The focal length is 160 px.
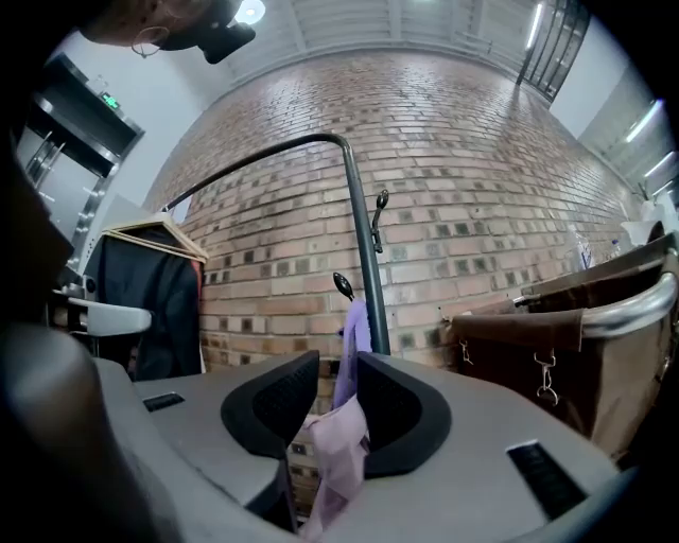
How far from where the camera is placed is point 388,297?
1.444 ft

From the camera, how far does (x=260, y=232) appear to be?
57.1cm

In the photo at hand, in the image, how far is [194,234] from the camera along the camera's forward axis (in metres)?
0.658

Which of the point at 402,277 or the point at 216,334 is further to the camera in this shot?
the point at 216,334

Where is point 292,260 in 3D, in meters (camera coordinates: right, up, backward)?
(-0.159, 0.036, -0.519)

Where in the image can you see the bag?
(337, 447)

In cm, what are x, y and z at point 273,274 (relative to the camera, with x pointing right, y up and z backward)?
(-22.6, -1.0, -51.8)

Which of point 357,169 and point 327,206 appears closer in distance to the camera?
point 357,169

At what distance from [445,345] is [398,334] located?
0.142 metres

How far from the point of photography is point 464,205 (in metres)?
0.468

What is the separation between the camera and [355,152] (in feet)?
1.963

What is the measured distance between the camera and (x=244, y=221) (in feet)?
1.977

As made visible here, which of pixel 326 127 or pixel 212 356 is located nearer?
pixel 212 356

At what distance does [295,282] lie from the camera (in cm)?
49.7

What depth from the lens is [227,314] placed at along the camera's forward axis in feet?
1.686

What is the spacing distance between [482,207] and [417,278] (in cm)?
39.6

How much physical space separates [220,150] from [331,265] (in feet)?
4.258

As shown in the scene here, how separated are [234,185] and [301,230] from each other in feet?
1.747
